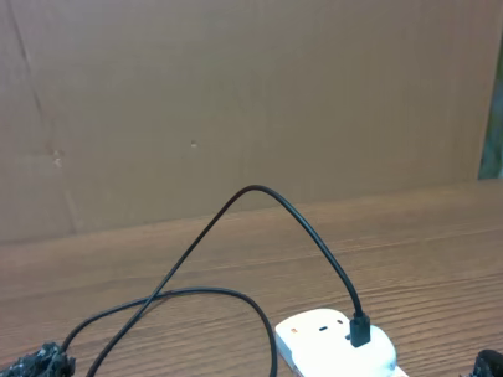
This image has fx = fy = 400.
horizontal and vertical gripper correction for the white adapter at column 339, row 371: Right 4 cm, then down 13 cm
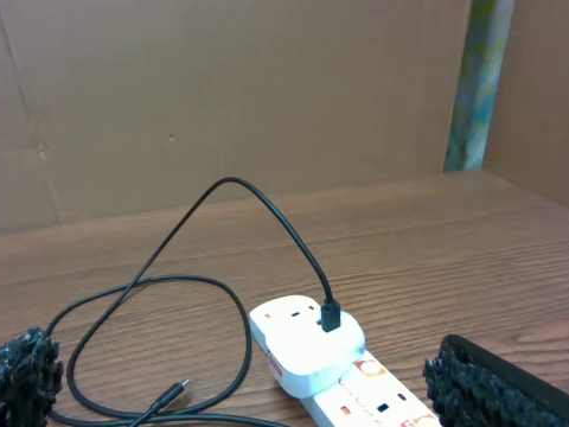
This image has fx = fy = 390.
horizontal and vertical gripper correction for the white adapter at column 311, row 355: Right 4 cm, then down 13 cm
